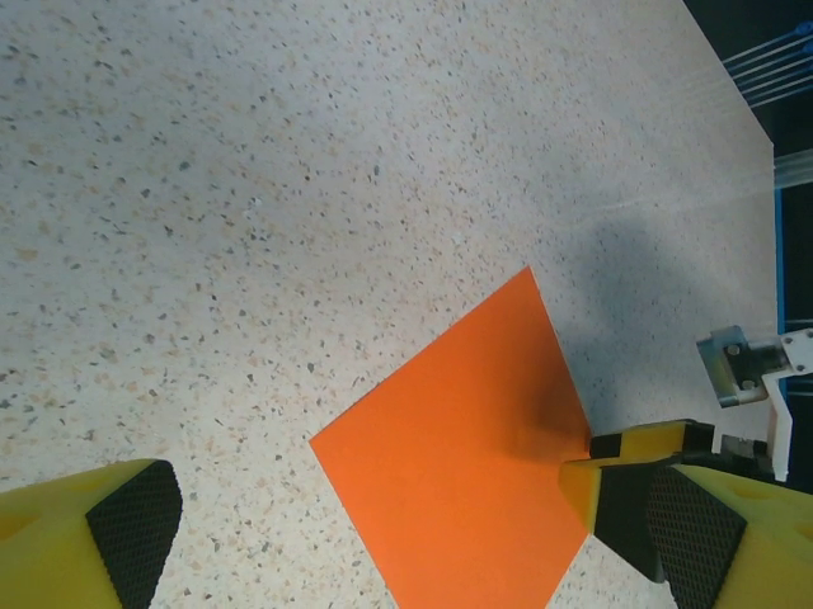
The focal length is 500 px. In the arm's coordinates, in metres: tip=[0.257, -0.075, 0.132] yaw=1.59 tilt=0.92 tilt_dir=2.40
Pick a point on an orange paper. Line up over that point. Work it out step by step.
Orange paper: at (441, 463)
Going straight down, the gripper lands at: (195, 429)
Error right in the picture ≈ 0.130 m
Error up in the picture ≈ -0.026 m
Picture right, in the arm's axes = (cos(yaw), sin(yaw)) = (cos(1.59), sin(1.59)) = (-0.019, 1.000)
Picture up, in the arm's axes = (-sin(yaw), cos(yaw)) = (-1.000, -0.019)
Move = error right * picture right + error up * picture up = 0.130 * (-0.019, 1.000) + (-0.026) * (-1.000, -0.019) = (0.024, 0.130) m
Goal = tip + move = (0.257, -0.075) + (0.024, 0.130) = (0.281, 0.055) m
Distance to move = sqrt(0.024^2 + 0.130^2) = 0.132 m
Lined up to begin with (within 0.02 m)? 0.132 >= 0.02, so no
